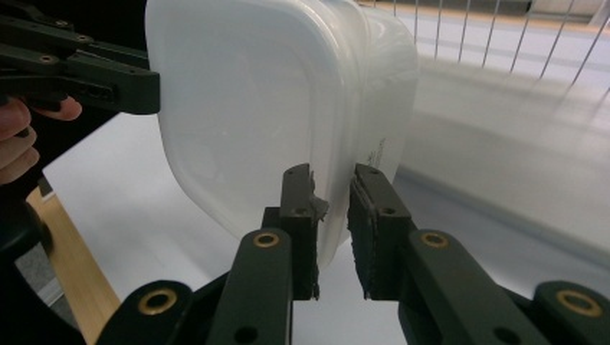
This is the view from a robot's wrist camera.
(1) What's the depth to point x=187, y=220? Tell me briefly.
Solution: From the lens, point x=187, y=220 is about 12.3 inches away.
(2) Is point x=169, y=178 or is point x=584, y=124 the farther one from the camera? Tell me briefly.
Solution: Comparing point x=169, y=178 with point x=584, y=124, the object at greater depth is point x=169, y=178.
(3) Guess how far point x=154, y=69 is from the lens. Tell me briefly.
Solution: In this image, the depth of point x=154, y=69 is roughly 6.5 inches.
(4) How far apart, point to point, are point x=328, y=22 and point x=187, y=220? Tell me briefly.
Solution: Measured point to point, point x=328, y=22 and point x=187, y=220 are 10.6 inches apart.
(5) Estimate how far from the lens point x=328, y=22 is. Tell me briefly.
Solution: The estimated depth of point x=328, y=22 from the camera is 3.7 inches.
